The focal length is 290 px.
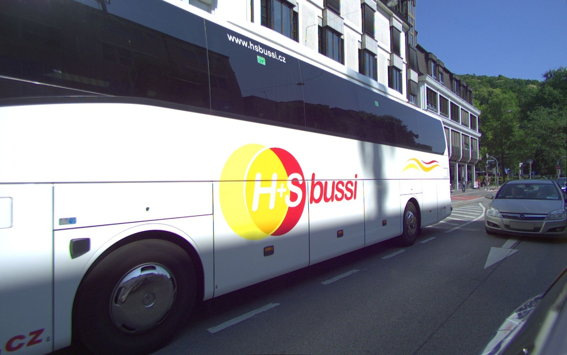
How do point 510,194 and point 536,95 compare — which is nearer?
point 510,194

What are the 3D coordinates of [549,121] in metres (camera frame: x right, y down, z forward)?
(55.42, -10.43, 60.33)

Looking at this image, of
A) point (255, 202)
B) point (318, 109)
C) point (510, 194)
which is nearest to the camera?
point (255, 202)

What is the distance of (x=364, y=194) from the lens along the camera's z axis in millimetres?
5330

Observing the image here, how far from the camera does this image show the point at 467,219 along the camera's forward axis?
11187mm

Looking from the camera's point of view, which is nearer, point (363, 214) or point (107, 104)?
point (107, 104)

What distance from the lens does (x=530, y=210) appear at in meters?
7.05

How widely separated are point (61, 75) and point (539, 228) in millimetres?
9245

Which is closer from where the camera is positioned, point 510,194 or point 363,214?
point 363,214

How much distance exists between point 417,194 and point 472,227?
3.66 metres

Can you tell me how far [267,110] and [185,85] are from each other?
1.07 meters

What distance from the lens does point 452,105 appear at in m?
35.5

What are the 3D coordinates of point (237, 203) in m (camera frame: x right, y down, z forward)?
(-0.48, 0.32, 3.32)

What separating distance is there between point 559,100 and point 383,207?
301ft

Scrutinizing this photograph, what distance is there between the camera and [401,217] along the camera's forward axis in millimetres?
6390

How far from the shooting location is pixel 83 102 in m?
2.33

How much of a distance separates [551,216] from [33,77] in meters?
9.49

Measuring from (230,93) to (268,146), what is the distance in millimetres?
824

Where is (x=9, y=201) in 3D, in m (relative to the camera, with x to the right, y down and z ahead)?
(-1.86, 0.18, 2.01)

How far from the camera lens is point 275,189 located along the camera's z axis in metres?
3.78

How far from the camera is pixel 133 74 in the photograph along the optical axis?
8.86ft

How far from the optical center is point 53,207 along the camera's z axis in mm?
2143

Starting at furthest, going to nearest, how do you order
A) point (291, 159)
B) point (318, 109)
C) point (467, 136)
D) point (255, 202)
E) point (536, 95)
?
1. point (536, 95)
2. point (467, 136)
3. point (318, 109)
4. point (291, 159)
5. point (255, 202)
